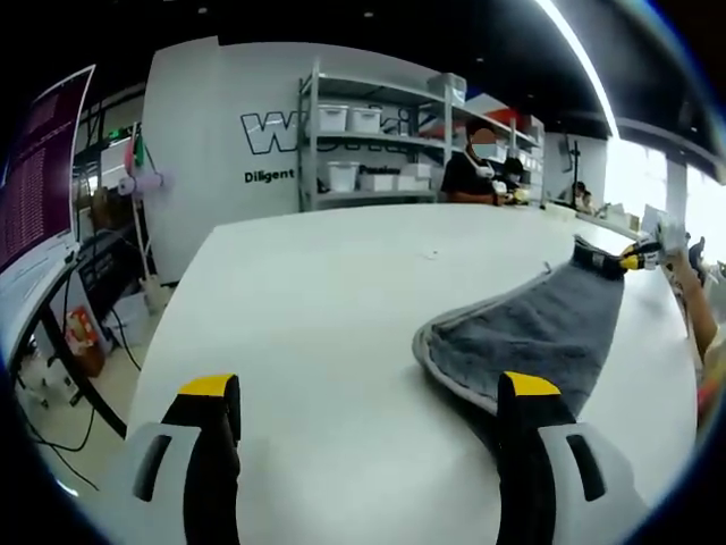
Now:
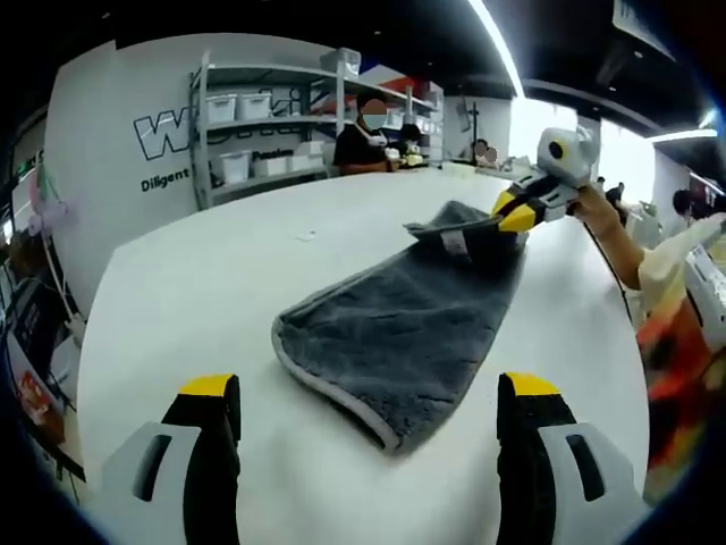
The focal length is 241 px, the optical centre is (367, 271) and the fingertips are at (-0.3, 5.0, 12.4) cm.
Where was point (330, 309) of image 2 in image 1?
[469, 327]
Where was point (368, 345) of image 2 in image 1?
[504, 366]
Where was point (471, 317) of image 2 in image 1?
[584, 354]
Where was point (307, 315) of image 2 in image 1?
[452, 329]
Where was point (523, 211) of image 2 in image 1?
[632, 259]
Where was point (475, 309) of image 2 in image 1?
[587, 347]
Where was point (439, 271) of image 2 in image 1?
[559, 308]
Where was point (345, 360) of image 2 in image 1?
[486, 376]
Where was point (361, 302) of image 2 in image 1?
[494, 326]
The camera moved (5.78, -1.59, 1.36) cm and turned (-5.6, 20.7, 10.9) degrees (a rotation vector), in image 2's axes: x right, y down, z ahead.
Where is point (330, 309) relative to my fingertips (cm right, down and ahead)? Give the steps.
In image 1: (469, 327)
Lens distortion: too large to triangulate
Depth ≈ 22.2 cm
Right of the camera = (x - centre x) · depth / focal length = (330 - 367) · 22.2 / 241 = -3.4 cm
Down from the camera = (y - centre y) · depth / focal length = (309 - 271) · 22.2 / 241 = 3.5 cm
From the fingertips = (right, down, depth) - fingertips = (-3.4, 3.5, 22.2) - (-0.3, 5.0, 12.4) = (-3.1, -1.5, 9.8) cm
Between the fingers? no
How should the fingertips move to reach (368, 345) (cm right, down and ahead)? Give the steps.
In image 1: (504, 366)
Lens distortion: too large to triangulate
Depth ≈ 18.4 cm
Right of the camera ≈ 0.1 cm
Down from the camera ≈ 5.8 cm
From the fingertips = (right, down, depth) - fingertips = (0.1, 5.8, 18.4) - (-0.3, 5.0, 12.4) = (0.4, 0.8, 6.0) cm
Between the fingers? no
